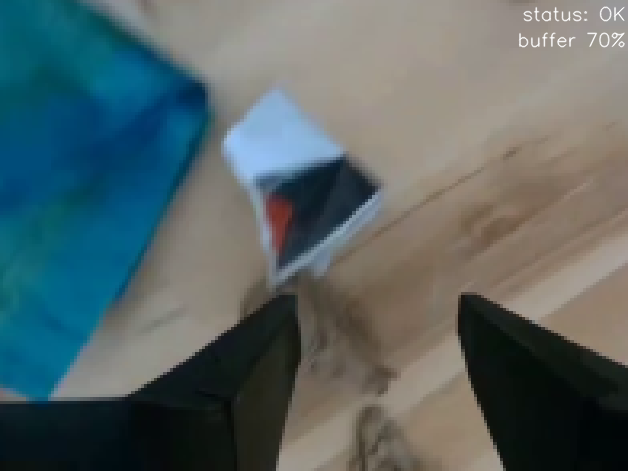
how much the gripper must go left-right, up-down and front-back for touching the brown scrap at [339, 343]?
Left 1.2 cm / down 6.0 cm / forward 7.7 cm
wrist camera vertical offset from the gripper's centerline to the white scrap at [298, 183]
Up 1.7 cm
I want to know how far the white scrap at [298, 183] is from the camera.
About 17.8 cm
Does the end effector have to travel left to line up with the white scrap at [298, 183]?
Yes
